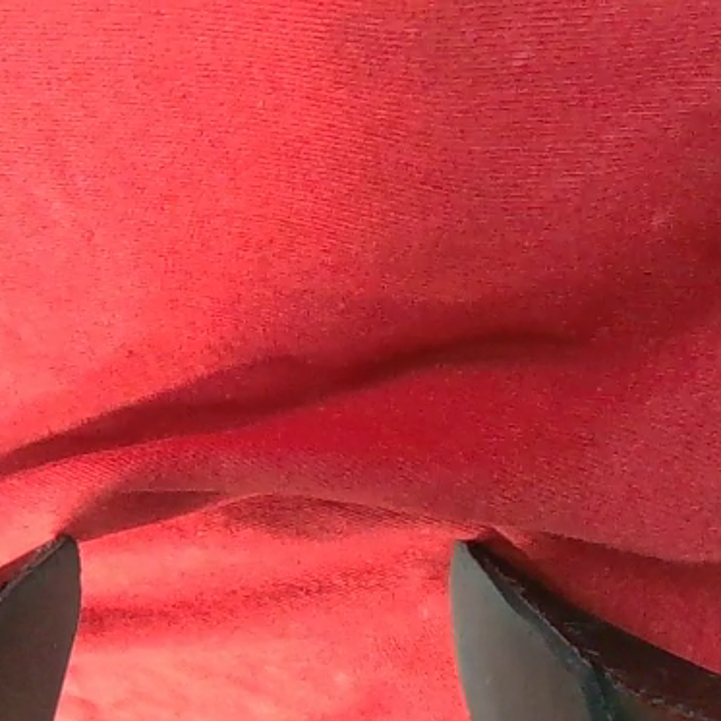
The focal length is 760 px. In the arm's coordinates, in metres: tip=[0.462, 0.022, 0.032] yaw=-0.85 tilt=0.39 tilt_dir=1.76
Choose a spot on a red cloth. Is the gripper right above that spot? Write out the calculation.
Red cloth: pixel (279, 298)
Where the gripper would land: (272, 531)
Error right in the image ≈ 0.000 m
Error up in the image ≈ 0.048 m
Image right, in the arm's axes = (cos(yaw), sin(yaw)) = (cos(-0.85), sin(-0.85)) = (0.660, -0.751)
Image up, in the arm's axes = (-sin(yaw), cos(yaw)) = (0.751, 0.660)
Move = error right · image right + error up · image up = 0.000 · (0.660, -0.751) + 0.048 · (0.751, 0.660) = (0.036, 0.032) m
Target = tip + move = (0.462, 0.022) + (0.036, 0.032) = (0.498, 0.054) m
Distance to move = √(0.036² + 0.032²) = 0.048 m
Lined up (within 0.02 m)? 0.048 ≥ 0.02, so no
